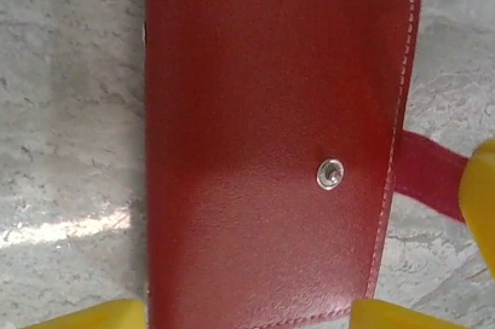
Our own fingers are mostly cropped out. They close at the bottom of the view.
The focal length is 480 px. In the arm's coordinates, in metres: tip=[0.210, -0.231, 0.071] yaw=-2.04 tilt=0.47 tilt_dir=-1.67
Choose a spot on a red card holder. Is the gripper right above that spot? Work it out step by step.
Red card holder: pixel (271, 159)
Where the gripper would land: (183, 239)
Gap right in the picture ≈ 0.025 m
Gap up in the picture ≈ 0.021 m
Picture right, in the arm's axes = (cos(yaw), sin(yaw)) = (cos(-2.04), sin(-2.04)) = (-0.452, -0.892)
Picture up, in the arm's axes = (-sin(yaw), cos(yaw)) = (0.892, -0.452)
Move = gap right × picture right + gap up × picture up = 0.025 × (-0.452, -0.892) + 0.021 × (0.892, -0.452) = (0.007, -0.032) m
Target = tip + move = (0.210, -0.231) + (0.007, -0.032) = (0.217, -0.263) m
Distance to move = √(0.007² + (-0.032)²) = 0.033 m
Lined up (within 0.02 m)? 0.033 ≥ 0.02, so no
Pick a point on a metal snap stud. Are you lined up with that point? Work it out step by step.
Metal snap stud: pixel (329, 173)
Where the gripper would land: (183, 239)
Gap right in the picture ≈ 0.043 m
Gap up in the picture ≈ 0.014 m
Picture right, in the arm's axes = (cos(yaw), sin(yaw)) = (cos(-2.04), sin(-2.04)) = (-0.452, -0.892)
Picture up, in the arm's axes = (-sin(yaw), cos(yaw)) = (0.892, -0.452)
Move = gap right × picture right + gap up × picture up = 0.043 × (-0.452, -0.892) + 0.014 × (0.892, -0.452) = (-0.007, -0.045) m
Target = tip + move = (0.210, -0.231) + (-0.007, -0.045) = (0.203, -0.276) m
Distance to move = √((-0.007)² + (-0.045)²) = 0.046 m
Lined up (within 0.02 m)? 0.046 ≥ 0.02, so no
